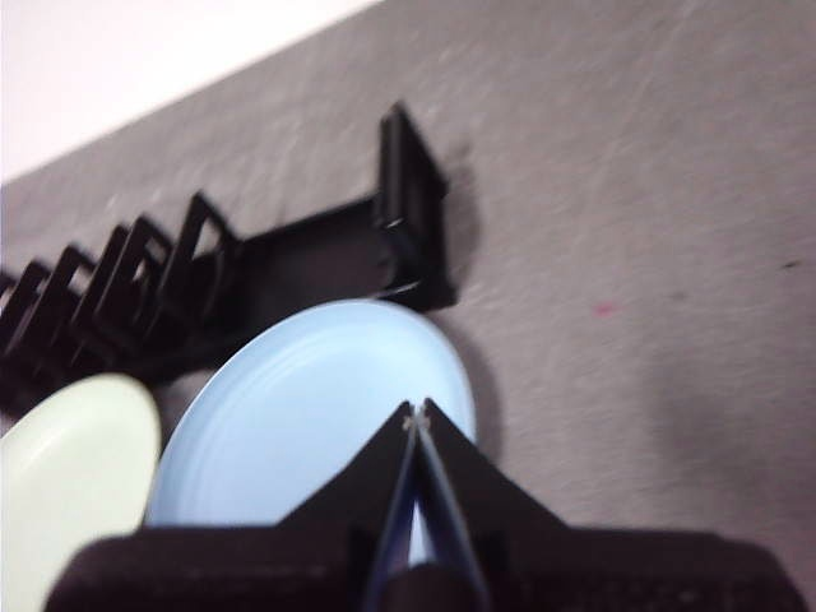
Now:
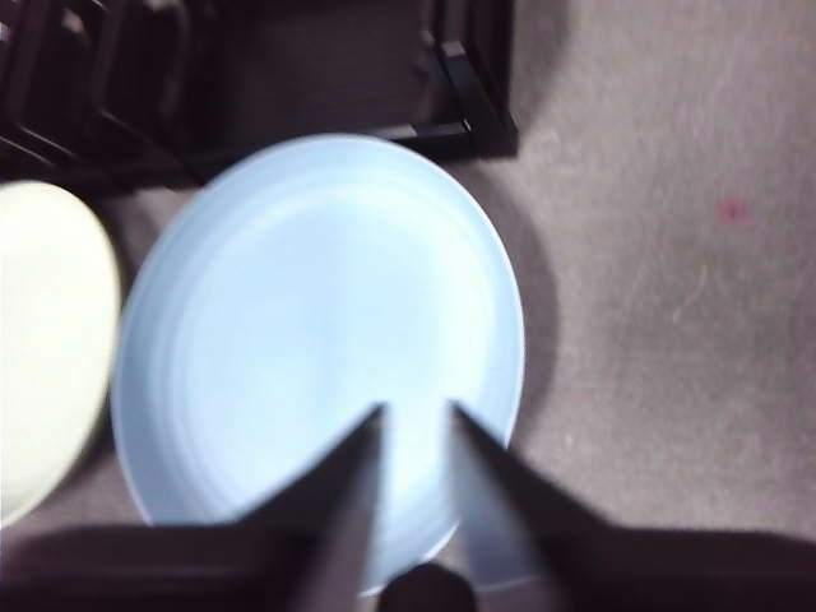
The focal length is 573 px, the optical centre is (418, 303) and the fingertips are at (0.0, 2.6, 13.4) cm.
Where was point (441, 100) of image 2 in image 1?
[397, 270]
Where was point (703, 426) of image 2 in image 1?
[613, 455]
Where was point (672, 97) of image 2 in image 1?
[551, 252]
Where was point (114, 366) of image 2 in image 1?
[149, 500]
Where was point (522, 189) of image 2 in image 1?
[463, 322]
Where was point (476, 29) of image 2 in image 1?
[409, 215]
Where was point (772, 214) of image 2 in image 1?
[629, 307]
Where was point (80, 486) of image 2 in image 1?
out of view
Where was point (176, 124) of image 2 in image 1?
[211, 325]
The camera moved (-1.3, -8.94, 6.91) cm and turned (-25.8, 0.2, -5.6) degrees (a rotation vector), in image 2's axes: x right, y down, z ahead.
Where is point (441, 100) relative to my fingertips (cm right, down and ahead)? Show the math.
Same point in image 1: (397, 270)
Lens distortion: small
With the camera's turn undone = (397, 270) rotated by (25.8, -0.2, 5.6) degrees = (410, -18)
Parallax in y = -18 − 100 = -118 px
Pixels from centre = -18 − 303 = -321 px
Depth = (focal length × move down − pixels from centre × move ahead) ÷ parallax = (573 × (-8.94) − (-321) × 6.91) ÷ (-118) = (-5122.62 − (-2218.11)) ÷ (-118) = -2904.51 ÷ (-118) = 24.6 cm
Right of the camera = (x − centre x) × depth ÷ focal length = (441 − 418) × 24.6 ÷ 573 = 1.0 cm
Down from the camera = (y − centre y) × depth ÷ focal length = (100 − 303) × 24.6 ÷ 573 = -8.7 cm
Offset = (right, down, depth) − fingertips = (1.0, -8.7, 24.6) − (0.0, 2.6, 13.4) = (1.0, -11.3, 11.2) cm
Between the fingers? no
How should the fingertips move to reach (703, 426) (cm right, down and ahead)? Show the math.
Same point in image 1: (613, 455)
Lens distortion: small
With the camera's turn undone = (613, 455) rotated by (25.8, -0.2, 5.6) degrees = (604, 211)
Parallax in y = 211 − 426 = -215 px
Pixels from centre = 211 − 303 = -92 px
Depth = (focal length × move down − pixels from centre × move ahead) ÷ parallax = (573 × (-8.94) − (-92) × 6.91) ÷ (-215) = (-5122.62 − (-635.72)) ÷ (-215) = -4486.9 ÷ (-215) = 20.9 cm
Right of the camera = (x − centre x) × depth ÷ focal length = (703 − 418) × 20.9 ÷ 573 = 10.4 cm
Down from the camera = (y − centre y) × depth ÷ focal length = (426 − 303) × 20.9 ÷ 573 = 4.5 cm
Offset = (right, down, depth) − fingertips = (10.4, 4.5, 20.9) − (0.0, 2.6, 13.4) = (10.4, 1.9, 7.5) cm
Between the fingers? no
